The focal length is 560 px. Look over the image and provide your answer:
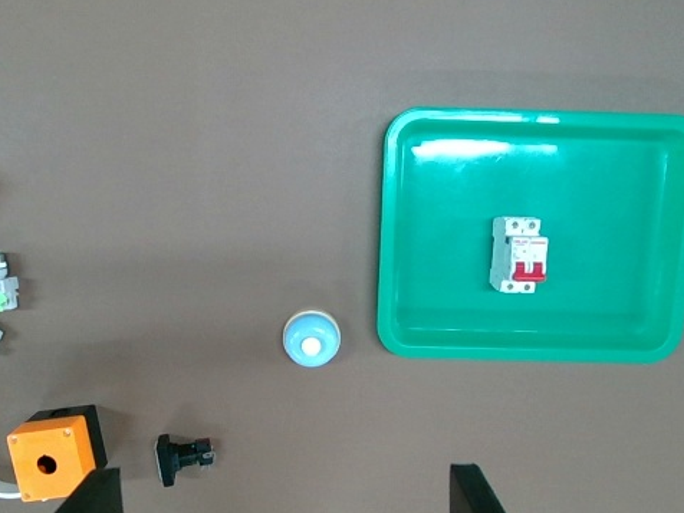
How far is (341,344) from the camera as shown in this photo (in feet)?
2.07

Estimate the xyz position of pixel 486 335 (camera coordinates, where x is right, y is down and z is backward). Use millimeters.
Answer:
(161, 89, -625)

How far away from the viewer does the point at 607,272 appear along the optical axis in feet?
2.06

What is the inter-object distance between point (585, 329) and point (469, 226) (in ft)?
0.59

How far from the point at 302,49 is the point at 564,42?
27.4 cm

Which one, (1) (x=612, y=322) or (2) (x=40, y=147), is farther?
(1) (x=612, y=322)

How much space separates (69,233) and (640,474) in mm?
718

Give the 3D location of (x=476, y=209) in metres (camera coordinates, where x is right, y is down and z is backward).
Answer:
(0.146, -0.051, -0.614)

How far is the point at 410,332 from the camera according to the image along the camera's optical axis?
621mm

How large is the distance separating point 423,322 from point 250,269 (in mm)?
202

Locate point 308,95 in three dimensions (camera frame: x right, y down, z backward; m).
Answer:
(-0.036, -0.170, -0.593)

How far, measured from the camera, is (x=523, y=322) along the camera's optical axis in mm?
631

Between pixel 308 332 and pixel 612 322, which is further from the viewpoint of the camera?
pixel 612 322

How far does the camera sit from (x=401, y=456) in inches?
25.59

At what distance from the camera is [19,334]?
61.7cm

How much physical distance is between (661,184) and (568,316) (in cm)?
17.3

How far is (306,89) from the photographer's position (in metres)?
0.59

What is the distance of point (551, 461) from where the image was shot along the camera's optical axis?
0.66m

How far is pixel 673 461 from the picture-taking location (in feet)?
2.17

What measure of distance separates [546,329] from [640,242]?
0.14m
